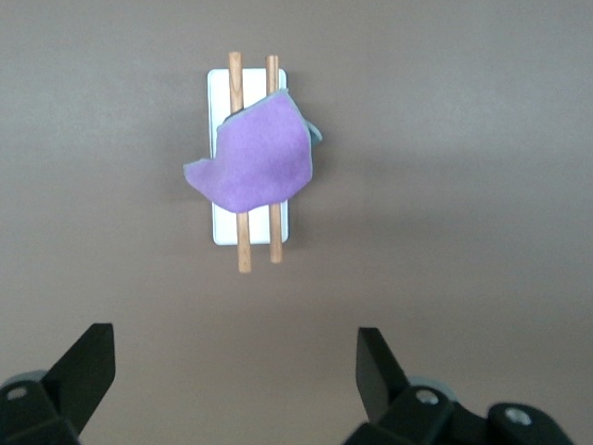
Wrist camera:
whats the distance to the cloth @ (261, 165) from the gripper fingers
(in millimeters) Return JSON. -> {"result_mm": 291}
